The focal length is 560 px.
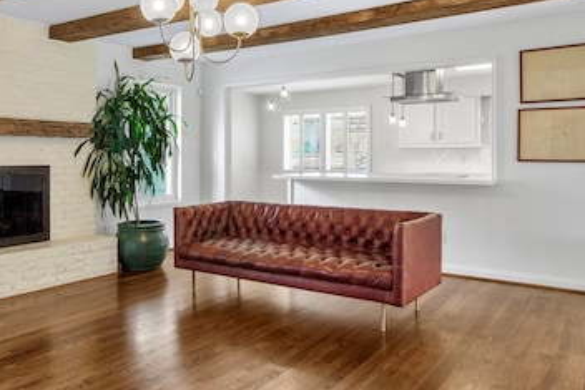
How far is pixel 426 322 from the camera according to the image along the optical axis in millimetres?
4316

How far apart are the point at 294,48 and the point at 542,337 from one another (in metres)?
3.98

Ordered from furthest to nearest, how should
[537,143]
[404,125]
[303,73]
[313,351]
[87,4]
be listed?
[404,125]
[303,73]
[537,143]
[87,4]
[313,351]

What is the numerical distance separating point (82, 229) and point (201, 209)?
149cm

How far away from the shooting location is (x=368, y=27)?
16.6ft

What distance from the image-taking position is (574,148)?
525cm

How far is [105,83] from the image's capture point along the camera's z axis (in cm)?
604

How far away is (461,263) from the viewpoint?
5.91 m

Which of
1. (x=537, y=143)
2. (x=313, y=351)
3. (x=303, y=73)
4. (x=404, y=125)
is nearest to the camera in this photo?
(x=313, y=351)

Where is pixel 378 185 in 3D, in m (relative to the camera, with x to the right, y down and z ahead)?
(0.93, -0.13, 6.44)

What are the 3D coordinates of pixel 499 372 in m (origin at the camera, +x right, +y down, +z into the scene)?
(1.14, 0.98, 3.42)

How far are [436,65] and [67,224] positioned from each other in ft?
13.5

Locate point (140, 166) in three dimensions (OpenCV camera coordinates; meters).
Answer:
(-1.62, -0.30, 5.78)

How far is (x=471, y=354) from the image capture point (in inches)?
145

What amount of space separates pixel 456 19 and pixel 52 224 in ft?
14.4

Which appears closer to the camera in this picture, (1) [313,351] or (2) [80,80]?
(1) [313,351]

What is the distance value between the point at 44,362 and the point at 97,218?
115 inches

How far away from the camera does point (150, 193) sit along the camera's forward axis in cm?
671

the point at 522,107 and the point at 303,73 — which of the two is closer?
the point at 522,107

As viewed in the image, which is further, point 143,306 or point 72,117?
point 72,117

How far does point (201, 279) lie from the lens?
5.46 m

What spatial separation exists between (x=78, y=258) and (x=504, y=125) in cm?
428

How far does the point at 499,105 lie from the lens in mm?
5582
